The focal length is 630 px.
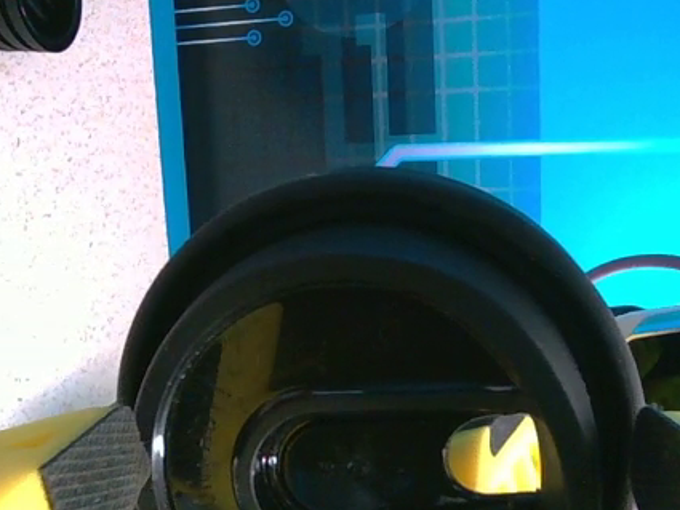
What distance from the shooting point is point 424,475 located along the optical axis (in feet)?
0.32

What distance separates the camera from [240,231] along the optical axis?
9.5 cm

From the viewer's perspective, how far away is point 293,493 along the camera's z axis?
0.335ft

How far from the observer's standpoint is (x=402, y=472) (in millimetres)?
98

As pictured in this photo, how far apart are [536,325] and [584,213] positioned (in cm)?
61.1

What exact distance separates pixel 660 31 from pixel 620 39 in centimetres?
3.8

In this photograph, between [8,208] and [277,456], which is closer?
[277,456]

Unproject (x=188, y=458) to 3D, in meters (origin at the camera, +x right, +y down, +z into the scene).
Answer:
(-0.024, 0.032, 0.101)

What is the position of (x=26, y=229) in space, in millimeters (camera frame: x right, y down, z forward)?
(-247, -21, 503)

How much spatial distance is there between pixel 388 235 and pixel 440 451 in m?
0.04

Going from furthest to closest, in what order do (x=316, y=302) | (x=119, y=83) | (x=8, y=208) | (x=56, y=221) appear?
1. (x=119, y=83)
2. (x=56, y=221)
3. (x=8, y=208)
4. (x=316, y=302)

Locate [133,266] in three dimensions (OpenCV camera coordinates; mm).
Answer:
(-207, 10, 643)

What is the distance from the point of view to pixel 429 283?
83 millimetres

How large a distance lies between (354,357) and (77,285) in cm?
52.5

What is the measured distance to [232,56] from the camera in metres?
0.72

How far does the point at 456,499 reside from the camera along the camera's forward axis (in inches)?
3.87

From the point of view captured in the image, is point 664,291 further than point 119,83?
No

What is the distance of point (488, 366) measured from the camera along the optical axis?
88 mm

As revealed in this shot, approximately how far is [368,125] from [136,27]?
26.3 cm

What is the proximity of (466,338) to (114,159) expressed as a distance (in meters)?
0.58

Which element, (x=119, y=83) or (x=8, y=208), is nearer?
(x=8, y=208)

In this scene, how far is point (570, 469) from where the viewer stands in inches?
3.38

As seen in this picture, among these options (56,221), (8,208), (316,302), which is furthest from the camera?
(56,221)
